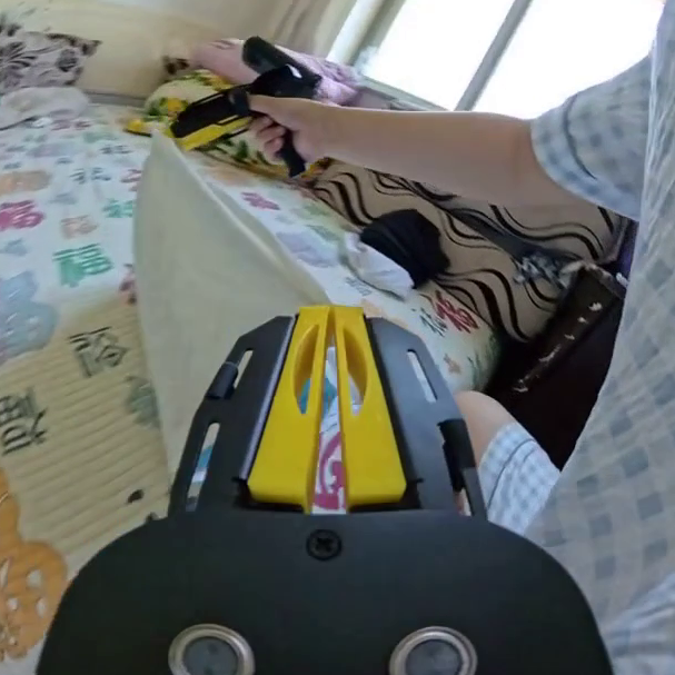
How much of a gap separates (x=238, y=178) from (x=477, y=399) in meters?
1.065

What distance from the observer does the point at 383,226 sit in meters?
0.967

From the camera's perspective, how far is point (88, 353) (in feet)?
1.071

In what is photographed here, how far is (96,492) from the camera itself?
0.778 feet

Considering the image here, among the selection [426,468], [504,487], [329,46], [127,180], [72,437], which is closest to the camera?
[426,468]

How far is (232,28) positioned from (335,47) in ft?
2.700

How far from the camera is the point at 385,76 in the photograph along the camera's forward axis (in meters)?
1.439

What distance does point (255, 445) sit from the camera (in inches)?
2.87

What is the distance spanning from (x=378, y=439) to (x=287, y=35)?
7.494 ft

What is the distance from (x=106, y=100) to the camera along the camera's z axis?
1.161 meters

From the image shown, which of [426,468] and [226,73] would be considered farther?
[226,73]

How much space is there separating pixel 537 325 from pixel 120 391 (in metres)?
1.096

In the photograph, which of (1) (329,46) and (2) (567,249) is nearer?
(2) (567,249)

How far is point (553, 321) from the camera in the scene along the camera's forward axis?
2.882 feet

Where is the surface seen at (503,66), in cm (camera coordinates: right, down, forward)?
(86.1, -133.8, 106.6)

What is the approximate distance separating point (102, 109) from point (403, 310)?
1790 mm

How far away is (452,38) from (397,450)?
208.8 cm

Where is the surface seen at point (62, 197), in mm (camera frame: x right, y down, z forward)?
(-632, -299, 498)

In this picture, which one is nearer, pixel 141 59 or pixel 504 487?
pixel 504 487

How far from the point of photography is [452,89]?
1.286 metres

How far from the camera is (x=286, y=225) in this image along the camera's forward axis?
0.873 metres

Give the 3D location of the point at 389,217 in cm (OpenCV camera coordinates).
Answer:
(18.0, -40.4, 100.4)

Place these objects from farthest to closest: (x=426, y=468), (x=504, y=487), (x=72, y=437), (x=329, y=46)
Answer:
(x=329, y=46)
(x=504, y=487)
(x=72, y=437)
(x=426, y=468)
